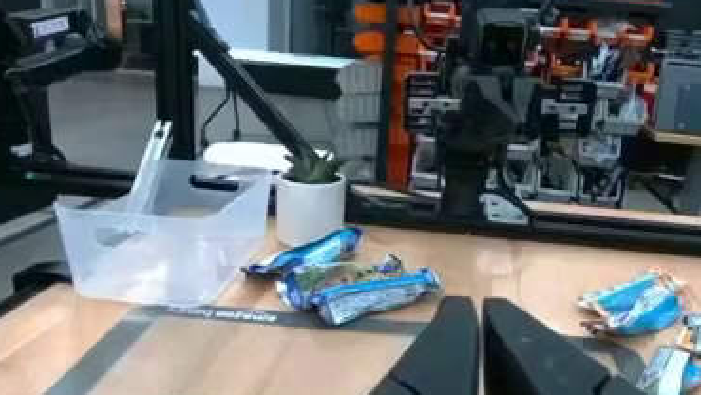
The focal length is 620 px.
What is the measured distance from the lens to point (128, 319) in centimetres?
52.6

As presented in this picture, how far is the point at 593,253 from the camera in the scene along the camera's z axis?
724 millimetres

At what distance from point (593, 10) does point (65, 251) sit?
6.841 feet

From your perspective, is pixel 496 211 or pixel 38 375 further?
pixel 496 211

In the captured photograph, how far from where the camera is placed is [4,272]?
251.2 centimetres

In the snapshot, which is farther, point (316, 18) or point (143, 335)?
point (316, 18)

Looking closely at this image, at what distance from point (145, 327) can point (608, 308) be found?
0.409 m

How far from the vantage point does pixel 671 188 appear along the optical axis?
8.882 feet

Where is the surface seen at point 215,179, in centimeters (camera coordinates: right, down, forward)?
(-15.8, -2.1, 76.1)

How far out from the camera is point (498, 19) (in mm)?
602

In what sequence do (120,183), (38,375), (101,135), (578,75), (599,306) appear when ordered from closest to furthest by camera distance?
(38,375) → (599,306) → (120,183) → (578,75) → (101,135)

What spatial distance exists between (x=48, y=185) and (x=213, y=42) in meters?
0.295

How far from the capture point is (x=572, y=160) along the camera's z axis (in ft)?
7.556

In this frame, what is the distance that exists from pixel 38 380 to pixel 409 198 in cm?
50.3

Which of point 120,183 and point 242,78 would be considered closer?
point 242,78

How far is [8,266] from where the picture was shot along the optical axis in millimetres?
2575

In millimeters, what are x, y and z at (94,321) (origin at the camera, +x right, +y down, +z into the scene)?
(-206, 102, 521)

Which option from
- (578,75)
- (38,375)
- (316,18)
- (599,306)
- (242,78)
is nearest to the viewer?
(38,375)

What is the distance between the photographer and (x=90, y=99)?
13.881ft

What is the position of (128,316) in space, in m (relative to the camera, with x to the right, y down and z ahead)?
(-0.183, 0.100, 0.533)

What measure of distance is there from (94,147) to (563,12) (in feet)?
7.722

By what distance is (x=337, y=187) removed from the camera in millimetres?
692

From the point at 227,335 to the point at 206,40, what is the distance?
40.6 centimetres
